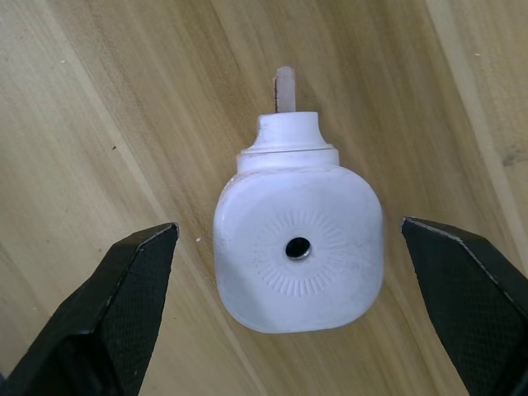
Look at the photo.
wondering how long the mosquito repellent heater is I'd put the mosquito repellent heater at 0.088m.
